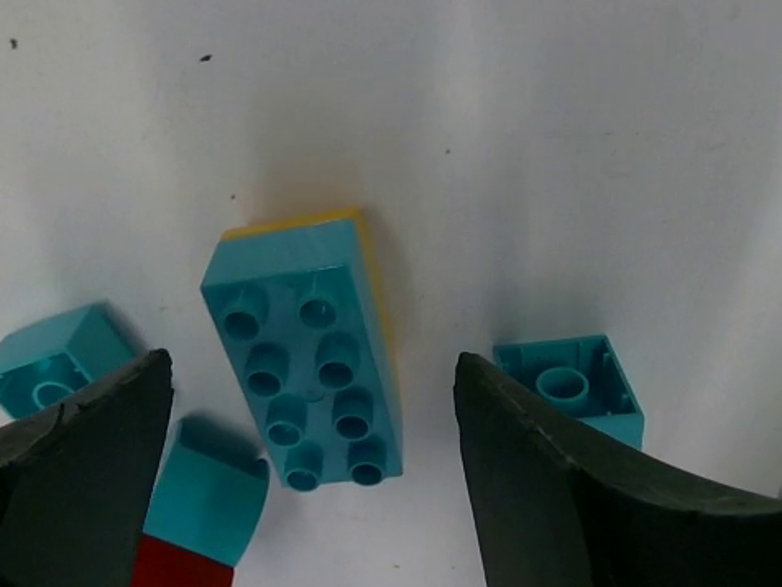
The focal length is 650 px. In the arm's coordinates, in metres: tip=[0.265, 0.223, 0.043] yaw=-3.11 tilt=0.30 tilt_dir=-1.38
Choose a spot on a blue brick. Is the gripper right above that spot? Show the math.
Blue brick: pixel (51, 357)
Where the gripper would land: (310, 364)
Error right in the picture ~ -0.069 m
Error up in the picture ~ -0.012 m
Picture right, in the arm's axes = (cos(yaw), sin(yaw)) = (cos(-3.11), sin(-3.11)) = (-1.000, -0.032)
Picture up, in the arm's axes = (-sin(yaw), cos(yaw)) = (0.032, -1.000)
Move = error right * picture right + error up * picture up = -0.069 * (-1.000, -0.032) + (-0.012) * (0.032, -1.000) = (0.069, 0.014) m
Goal = tip + move = (0.265, 0.223) + (0.069, 0.014) = (0.334, 0.237) m
Length of the move = sqrt(0.069**2 + 0.014**2) = 0.070 m
Lined up (within 0.02 m)? 0.070 >= 0.02, so no
